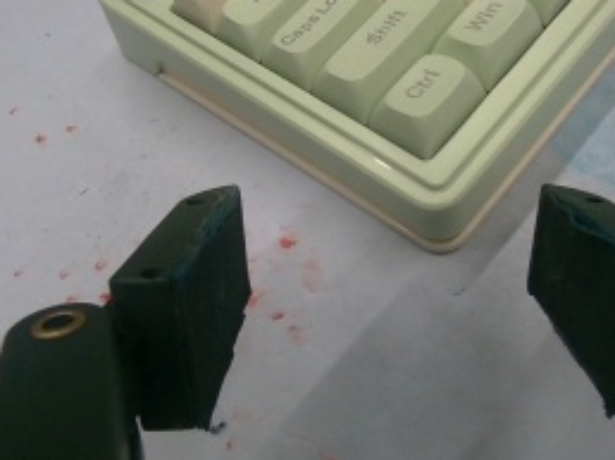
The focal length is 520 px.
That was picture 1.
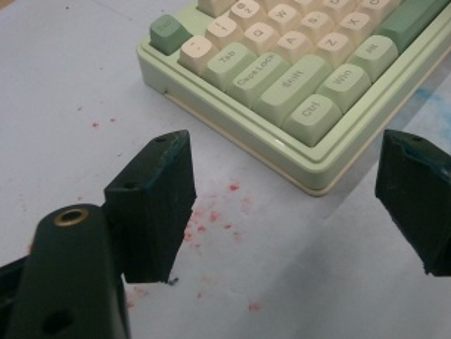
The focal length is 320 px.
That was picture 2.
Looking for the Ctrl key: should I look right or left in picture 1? Right
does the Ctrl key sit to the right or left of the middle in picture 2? Right
